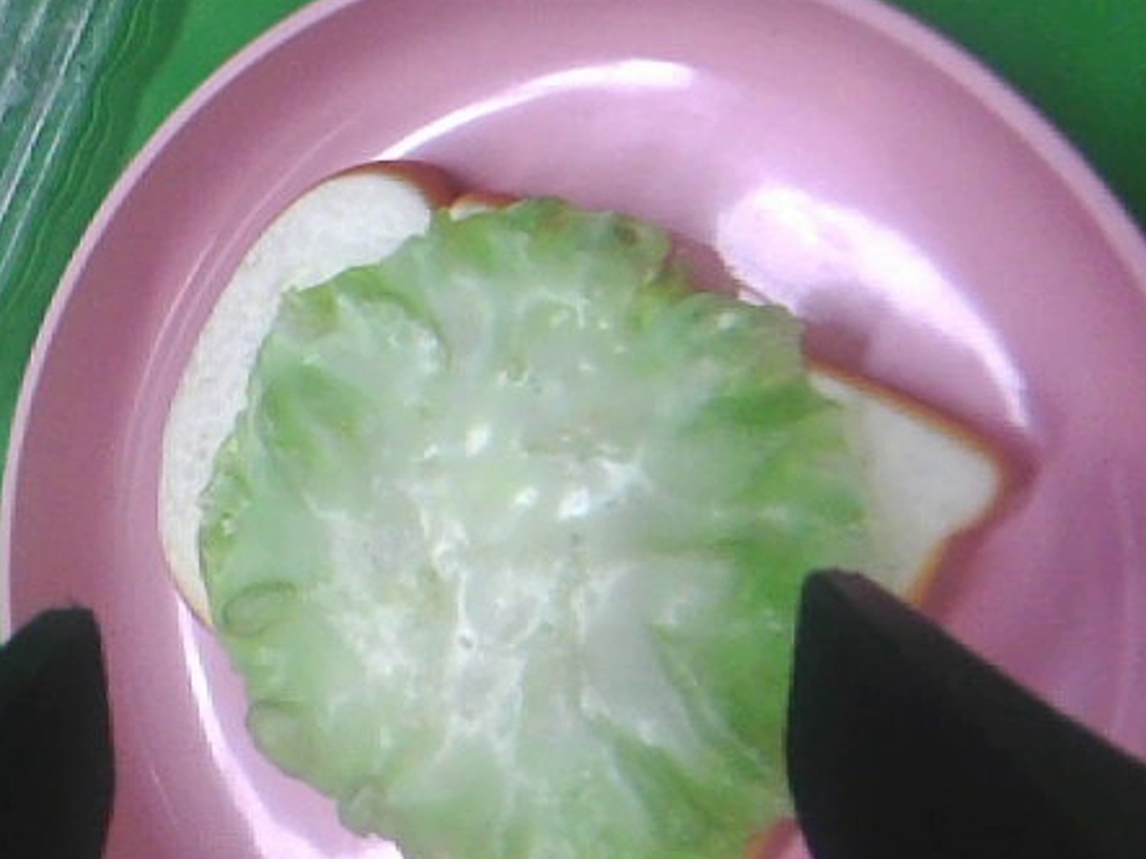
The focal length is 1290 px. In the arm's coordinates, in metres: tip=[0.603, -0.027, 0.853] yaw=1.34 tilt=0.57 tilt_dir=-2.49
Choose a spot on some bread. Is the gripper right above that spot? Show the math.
Bread: at (888, 469)
Where the gripper would land: (674, 542)
Offset right in the image ≈ 0.031 m
Offset up in the image ≈ 0.012 m
Image right, in the arm's axes = (cos(yaw), sin(yaw)) = (cos(1.34), sin(1.34)) = (0.229, 0.973)
Image up, in the arm's axes = (-sin(yaw), cos(yaw)) = (-0.973, 0.229)
Move = offset right × image right + offset up × image up = 0.031 × (0.229, 0.973) + 0.012 × (-0.973, 0.229) = (-0.005, 0.033) m
New position = tip + move = (0.603, -0.027) + (-0.005, 0.033) = (0.598, 0.006) m
Length of the move = √((-0.005)² + 0.033²) = 0.033 m
Lined up (within 0.02 m)? 0.033 ≥ 0.02, so no
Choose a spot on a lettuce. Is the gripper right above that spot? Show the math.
Lettuce: at (539, 544)
Where the gripper would land: (674, 542)
Offset right in the image ≈ -0.022 m
Offset up in the image ≈ -0.002 m
Image right, in the arm's axes = (cos(yaw), sin(yaw)) = (cos(1.34), sin(1.34)) = (0.229, 0.973)
Image up, in the arm's axes = (-sin(yaw), cos(yaw)) = (-0.973, 0.229)
Move = offset right × image right + offset up × image up = -0.022 × (0.229, 0.973) + (-0.002) × (-0.973, 0.229) = (-0.003, -0.022) m
New position = tip + move = (0.603, -0.027) + (-0.003, -0.022) = (0.600, -0.049) m
Length of the move = √((-0.003)² + (-0.022)²) = 0.022 m
Lined up (within 0.02 m)? 0.022 ≥ 0.02, so no
